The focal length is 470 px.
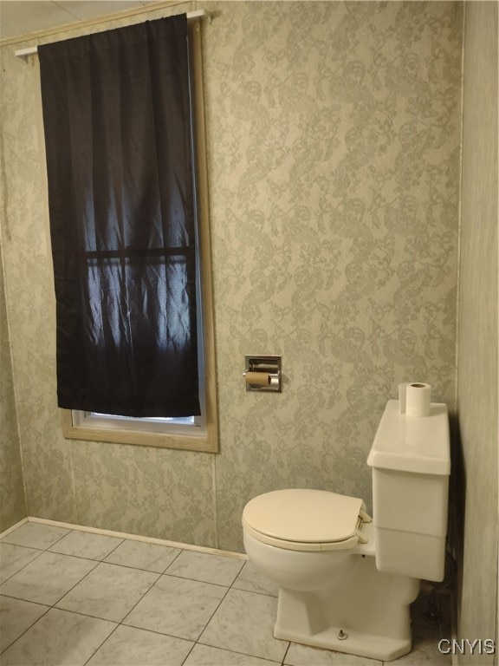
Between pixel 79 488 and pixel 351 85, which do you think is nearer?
pixel 351 85

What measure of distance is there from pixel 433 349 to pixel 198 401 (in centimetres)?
105

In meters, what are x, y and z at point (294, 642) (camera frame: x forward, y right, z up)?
(1.75, 0.17, -1.14)

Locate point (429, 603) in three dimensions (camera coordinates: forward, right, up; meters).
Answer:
(1.83, 0.69, -1.05)

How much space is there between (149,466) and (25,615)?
2.55ft

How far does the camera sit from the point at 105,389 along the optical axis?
7.63 ft

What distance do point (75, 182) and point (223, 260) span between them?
82cm

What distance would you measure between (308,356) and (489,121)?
122 centimetres

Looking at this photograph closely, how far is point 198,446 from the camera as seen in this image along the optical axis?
7.48 feet

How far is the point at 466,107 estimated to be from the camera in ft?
5.33

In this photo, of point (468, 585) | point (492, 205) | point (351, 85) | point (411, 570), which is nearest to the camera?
point (492, 205)

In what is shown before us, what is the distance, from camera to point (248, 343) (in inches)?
85.0

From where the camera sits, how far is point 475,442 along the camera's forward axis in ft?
4.00

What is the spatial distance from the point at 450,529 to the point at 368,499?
37 cm

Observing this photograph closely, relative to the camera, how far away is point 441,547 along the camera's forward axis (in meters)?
1.48

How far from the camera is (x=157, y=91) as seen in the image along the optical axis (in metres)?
2.08

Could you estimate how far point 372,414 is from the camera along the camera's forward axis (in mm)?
2016

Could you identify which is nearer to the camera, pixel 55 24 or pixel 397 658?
pixel 397 658

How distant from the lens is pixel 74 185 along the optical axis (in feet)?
7.44

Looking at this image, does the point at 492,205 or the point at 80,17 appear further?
the point at 80,17

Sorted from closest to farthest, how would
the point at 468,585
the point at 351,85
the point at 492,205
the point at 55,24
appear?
1. the point at 492,205
2. the point at 468,585
3. the point at 351,85
4. the point at 55,24

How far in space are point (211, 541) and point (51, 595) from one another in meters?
0.73

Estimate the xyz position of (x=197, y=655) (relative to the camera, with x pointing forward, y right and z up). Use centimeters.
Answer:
(168, -19, -114)
